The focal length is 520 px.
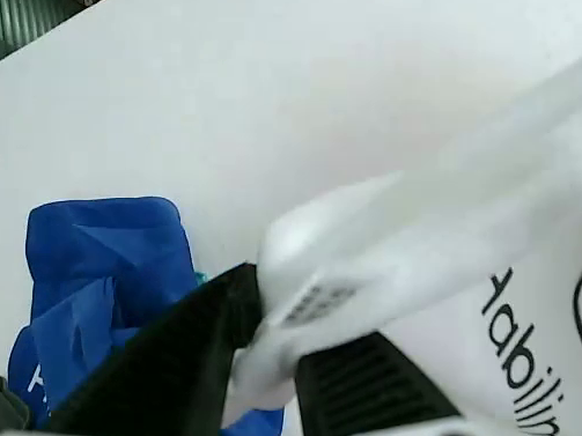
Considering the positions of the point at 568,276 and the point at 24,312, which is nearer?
the point at 568,276

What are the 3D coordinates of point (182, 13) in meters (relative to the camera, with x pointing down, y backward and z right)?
(-0.158, -0.402, -0.084)

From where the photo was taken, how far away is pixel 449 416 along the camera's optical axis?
0.082 meters

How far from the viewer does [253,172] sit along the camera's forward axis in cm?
34.8

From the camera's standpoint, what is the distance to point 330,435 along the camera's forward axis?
84 millimetres

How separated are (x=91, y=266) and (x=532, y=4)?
1.053ft

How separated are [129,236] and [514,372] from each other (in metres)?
0.242

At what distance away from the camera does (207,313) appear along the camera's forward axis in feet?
0.375

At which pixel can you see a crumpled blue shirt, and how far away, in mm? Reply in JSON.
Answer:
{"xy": [96, 265], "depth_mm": 346}

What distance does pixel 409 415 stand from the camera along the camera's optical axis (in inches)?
3.33

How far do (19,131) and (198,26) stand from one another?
0.177m

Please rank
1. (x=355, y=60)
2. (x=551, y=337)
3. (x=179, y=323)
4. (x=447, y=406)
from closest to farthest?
(x=447, y=406) → (x=179, y=323) → (x=551, y=337) → (x=355, y=60)

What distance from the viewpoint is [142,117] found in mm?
393

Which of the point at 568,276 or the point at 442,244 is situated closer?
the point at 442,244

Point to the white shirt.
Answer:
[569,219]

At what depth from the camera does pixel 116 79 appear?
41.1 centimetres

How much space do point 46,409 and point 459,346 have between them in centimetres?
24.9

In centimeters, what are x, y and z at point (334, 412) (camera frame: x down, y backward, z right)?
(3.3, -8.9, 0.7)

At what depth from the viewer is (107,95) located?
410 mm
